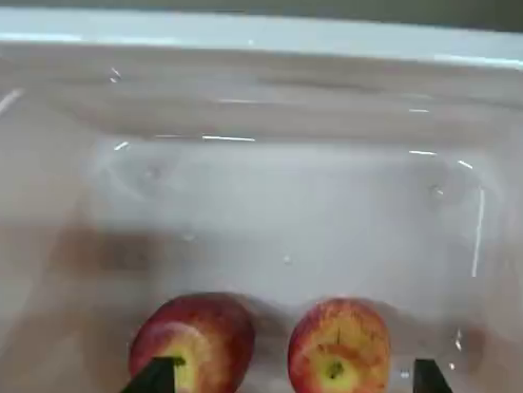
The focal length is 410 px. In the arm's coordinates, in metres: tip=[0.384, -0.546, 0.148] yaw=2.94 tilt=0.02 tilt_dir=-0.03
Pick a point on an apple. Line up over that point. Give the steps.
Apple: pixel (205, 331)
Going straight down, the gripper lands at: (314, 274)
Error right in the picture ≈ -0.063 m
Error up in the picture ≈ -0.020 m
Picture right, in the arm's axes = (cos(yaw), sin(yaw)) = (cos(2.94), sin(2.94)) = (-0.980, 0.200)
Picture up, in the arm's axes = (-sin(yaw), cos(yaw)) = (-0.200, -0.980)
Move = error right × picture right + error up × picture up = -0.063 × (-0.980, 0.200) + (-0.020) × (-0.200, -0.980) = (0.066, 0.007) m
New position = tip + move = (0.384, -0.546) + (0.066, 0.007) = (0.450, -0.539) m
Length of the move = √(0.066² + 0.007²) = 0.066 m
Lined up to begin with (within 0.02 m)? 0.066 ≥ 0.02, so no
